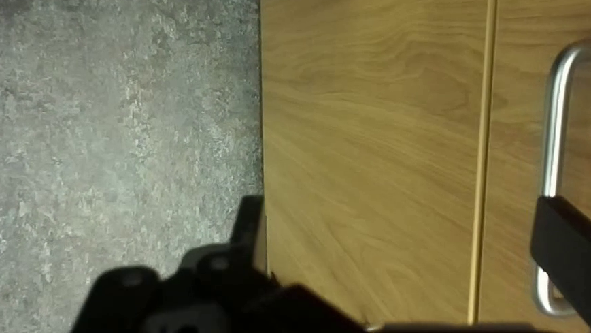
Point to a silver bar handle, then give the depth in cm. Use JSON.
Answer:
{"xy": [555, 128], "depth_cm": 18.9}

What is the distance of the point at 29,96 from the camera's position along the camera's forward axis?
2.712 ft

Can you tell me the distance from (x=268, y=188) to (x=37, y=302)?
46.8cm

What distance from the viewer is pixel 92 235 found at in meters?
0.901

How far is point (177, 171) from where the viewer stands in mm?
916

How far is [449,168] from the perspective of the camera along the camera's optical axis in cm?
31.3

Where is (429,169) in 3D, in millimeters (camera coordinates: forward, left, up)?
(338, -91, -2)

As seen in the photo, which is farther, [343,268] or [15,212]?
[15,212]

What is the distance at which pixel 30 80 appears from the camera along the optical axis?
2.697 ft

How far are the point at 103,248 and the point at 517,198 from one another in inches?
32.03

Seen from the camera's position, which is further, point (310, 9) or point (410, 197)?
point (310, 9)

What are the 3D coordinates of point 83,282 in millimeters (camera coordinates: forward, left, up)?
(916, 383, -209)

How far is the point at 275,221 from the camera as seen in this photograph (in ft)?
2.643

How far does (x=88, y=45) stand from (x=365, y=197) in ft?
2.000

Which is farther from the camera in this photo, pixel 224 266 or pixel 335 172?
pixel 335 172

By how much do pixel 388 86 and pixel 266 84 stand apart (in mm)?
444

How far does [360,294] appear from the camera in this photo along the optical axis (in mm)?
476

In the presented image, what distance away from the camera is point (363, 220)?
1.494ft
